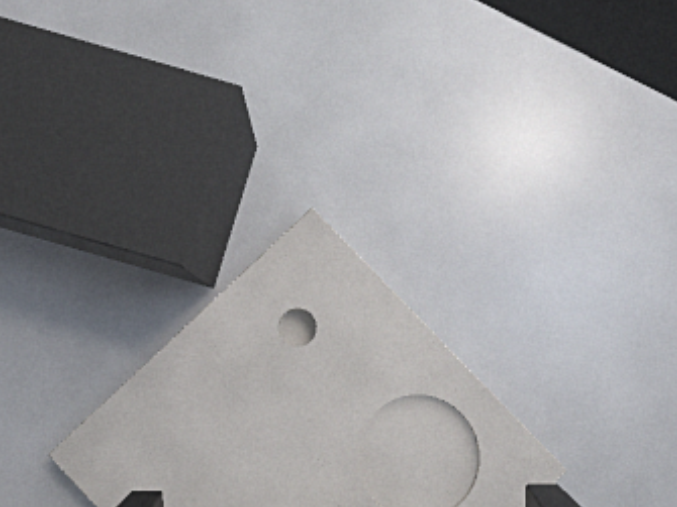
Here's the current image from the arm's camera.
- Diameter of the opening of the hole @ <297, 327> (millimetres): 14 mm
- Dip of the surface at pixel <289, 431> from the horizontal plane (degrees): 0 degrees
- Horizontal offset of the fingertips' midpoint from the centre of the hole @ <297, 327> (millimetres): 50 mm
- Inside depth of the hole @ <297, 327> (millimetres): 8 mm
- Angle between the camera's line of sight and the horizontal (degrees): 81 degrees
